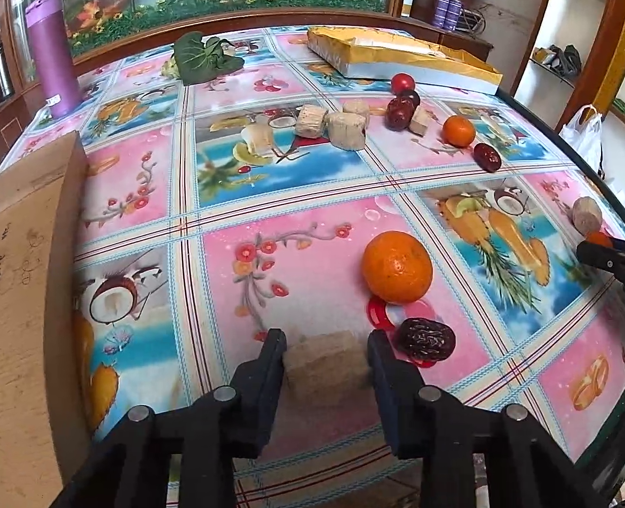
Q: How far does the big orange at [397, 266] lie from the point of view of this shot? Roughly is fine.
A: 13 centimetres.
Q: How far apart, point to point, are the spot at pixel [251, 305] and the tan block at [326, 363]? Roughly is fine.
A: 5 centimetres.
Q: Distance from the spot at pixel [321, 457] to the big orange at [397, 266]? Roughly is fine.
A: 9 centimetres.
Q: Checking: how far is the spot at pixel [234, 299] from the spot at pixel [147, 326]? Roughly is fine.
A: 5 centimetres.
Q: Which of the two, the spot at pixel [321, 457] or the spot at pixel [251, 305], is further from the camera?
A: The spot at pixel [251, 305].
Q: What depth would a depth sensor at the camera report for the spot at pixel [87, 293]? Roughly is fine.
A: 14 centimetres.
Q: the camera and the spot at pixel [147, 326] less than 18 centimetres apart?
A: Yes.
